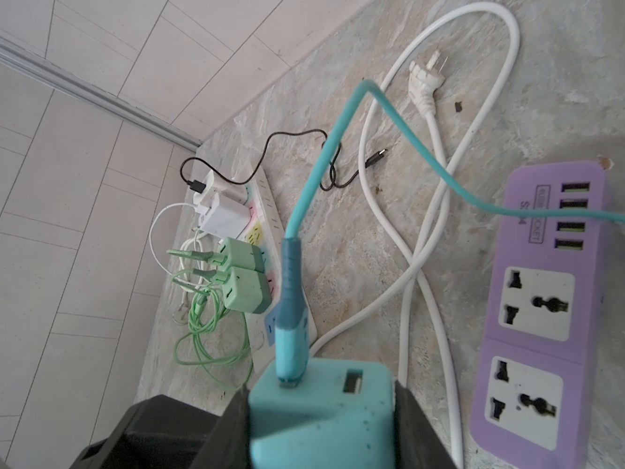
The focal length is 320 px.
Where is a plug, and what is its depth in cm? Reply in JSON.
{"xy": [427, 78], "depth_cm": 28.9}
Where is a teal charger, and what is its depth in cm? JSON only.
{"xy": [324, 424], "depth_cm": 7.7}
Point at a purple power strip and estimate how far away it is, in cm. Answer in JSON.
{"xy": [530, 422], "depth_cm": 16.4}
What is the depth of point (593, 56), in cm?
21.8
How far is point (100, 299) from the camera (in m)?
0.695
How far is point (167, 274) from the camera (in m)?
0.726
